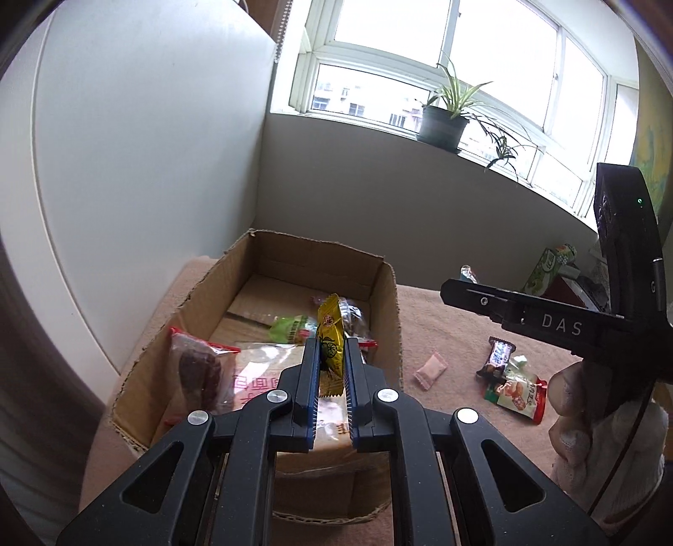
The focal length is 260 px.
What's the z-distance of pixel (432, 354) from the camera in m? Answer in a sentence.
Pixel (432, 354) has a depth from the camera of 0.264 m.
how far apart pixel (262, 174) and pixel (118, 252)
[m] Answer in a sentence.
The direct distance between pixel (262, 174) and pixel (118, 252) works out to 0.550 m.
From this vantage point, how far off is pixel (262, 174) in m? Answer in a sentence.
Looking through the camera, pixel (262, 174) is about 0.653 m away.
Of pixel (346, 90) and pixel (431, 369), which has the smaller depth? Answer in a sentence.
Checking pixel (346, 90) against pixel (431, 369), the one with less depth is pixel (431, 369).
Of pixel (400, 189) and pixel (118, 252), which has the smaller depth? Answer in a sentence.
Comparing pixel (400, 189) with pixel (118, 252), the nearer to the camera is pixel (118, 252).
